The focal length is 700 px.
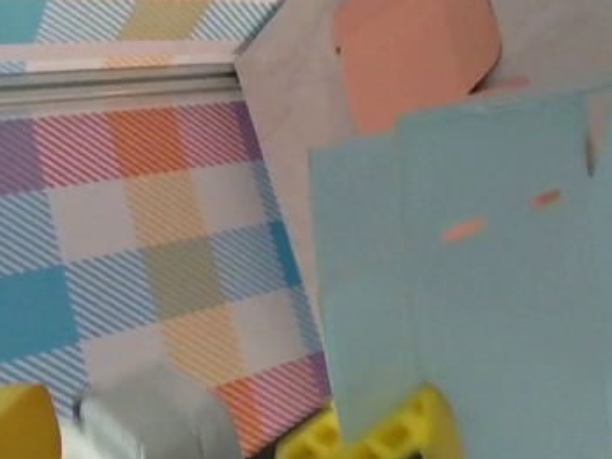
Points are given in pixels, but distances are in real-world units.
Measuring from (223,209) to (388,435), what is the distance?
673mm

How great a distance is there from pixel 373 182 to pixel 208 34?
656 mm

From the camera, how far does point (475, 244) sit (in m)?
0.243

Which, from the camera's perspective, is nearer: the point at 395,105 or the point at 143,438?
the point at 143,438

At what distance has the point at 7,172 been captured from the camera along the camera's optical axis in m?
0.768

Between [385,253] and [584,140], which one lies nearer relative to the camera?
[385,253]

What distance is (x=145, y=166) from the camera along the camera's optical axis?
849mm

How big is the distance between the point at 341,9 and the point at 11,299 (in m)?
0.451

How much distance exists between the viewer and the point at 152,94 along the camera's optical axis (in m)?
0.871

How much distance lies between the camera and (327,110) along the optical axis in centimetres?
73.8

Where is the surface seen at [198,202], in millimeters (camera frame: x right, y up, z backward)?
(-134, 35, -870)

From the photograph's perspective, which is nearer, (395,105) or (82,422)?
(82,422)

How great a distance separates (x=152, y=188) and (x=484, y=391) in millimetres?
649

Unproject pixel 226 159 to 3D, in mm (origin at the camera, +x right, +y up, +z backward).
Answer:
(-103, 92, -908)

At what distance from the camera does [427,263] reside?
0.235 m

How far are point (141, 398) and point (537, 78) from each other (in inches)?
16.88

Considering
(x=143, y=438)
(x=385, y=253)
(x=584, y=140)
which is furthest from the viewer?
(x=584, y=140)

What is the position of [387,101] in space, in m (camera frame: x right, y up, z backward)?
(0.075, 0.119, -0.632)

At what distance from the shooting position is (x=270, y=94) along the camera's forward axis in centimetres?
82.7

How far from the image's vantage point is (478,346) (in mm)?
254

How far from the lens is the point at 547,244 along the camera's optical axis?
26.1 cm

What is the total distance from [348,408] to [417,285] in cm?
4.6

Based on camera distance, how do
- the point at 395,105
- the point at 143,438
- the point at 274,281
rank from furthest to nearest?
the point at 274,281
the point at 395,105
the point at 143,438
